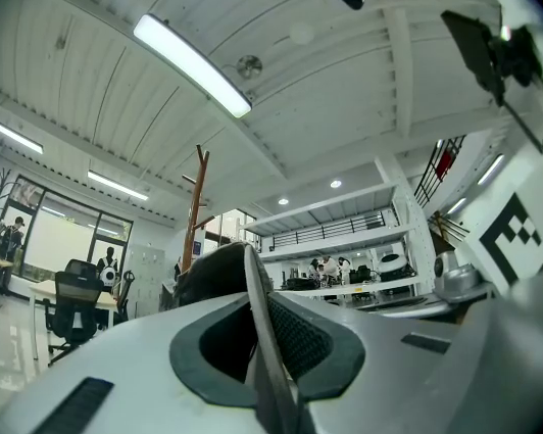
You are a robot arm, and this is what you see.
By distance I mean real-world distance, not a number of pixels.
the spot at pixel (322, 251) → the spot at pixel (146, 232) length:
14.3 feet
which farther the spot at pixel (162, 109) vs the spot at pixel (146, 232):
The spot at pixel (146, 232)
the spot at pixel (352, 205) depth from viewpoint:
5.2 feet
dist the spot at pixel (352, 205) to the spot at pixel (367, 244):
1.4 feet
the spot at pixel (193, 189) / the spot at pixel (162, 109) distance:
5.6 feet
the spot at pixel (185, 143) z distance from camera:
6.0 feet
